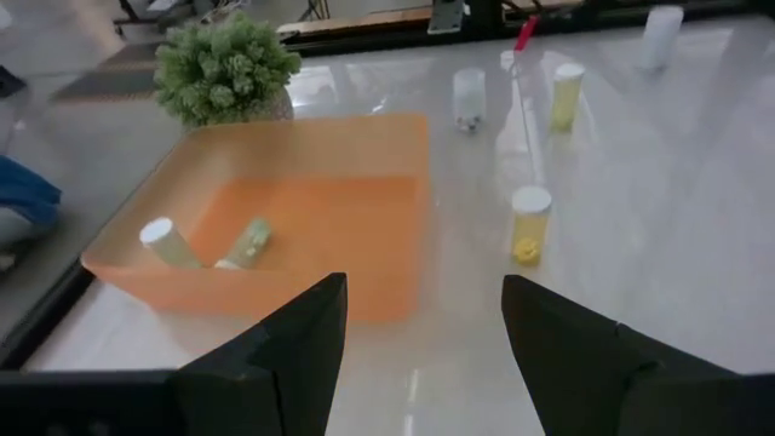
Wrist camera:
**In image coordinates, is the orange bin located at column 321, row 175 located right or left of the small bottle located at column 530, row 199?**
left

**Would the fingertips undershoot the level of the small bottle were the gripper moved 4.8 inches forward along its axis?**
yes

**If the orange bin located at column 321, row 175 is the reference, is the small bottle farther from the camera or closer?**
closer

